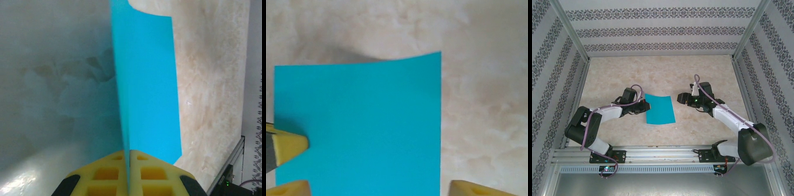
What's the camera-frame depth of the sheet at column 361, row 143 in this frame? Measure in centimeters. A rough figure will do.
25 centimeters
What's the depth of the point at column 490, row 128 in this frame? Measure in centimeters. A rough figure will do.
18 centimeters
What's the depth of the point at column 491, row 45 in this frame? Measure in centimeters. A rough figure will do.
19 centimeters
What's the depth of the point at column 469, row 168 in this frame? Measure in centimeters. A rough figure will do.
19 centimeters
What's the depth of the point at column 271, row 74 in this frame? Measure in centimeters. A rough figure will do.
46 centimeters
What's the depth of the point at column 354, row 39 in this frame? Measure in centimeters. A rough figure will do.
30 centimeters
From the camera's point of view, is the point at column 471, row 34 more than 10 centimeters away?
yes
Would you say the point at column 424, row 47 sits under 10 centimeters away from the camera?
no
